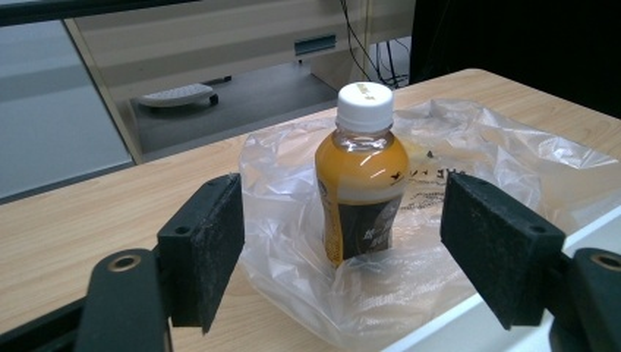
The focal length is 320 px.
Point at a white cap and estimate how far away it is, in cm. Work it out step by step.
Pixel: (365, 99)
Endpoints: (337, 107), (393, 107)
Size in pixels = 393 - 337 = 56 px
Physical size ~ 2.9 cm
Depth = focal length * physical size / size in pixels = 320 * 2.9 / 56 = 16.6 cm
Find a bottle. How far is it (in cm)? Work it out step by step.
Pixel: (361, 156)
Endpoints: (316, 178), (408, 167)
Size in pixels = sqrt((408 - 316)**2 + (178 - 167)**2) = 93 px
Physical size ~ 5.4 cm
Depth = focal length * physical size / size in pixels = 320 * 5.4 / 93 = 18.6 cm
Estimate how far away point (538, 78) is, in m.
1.27
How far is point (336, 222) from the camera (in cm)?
20.4
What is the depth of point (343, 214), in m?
0.19
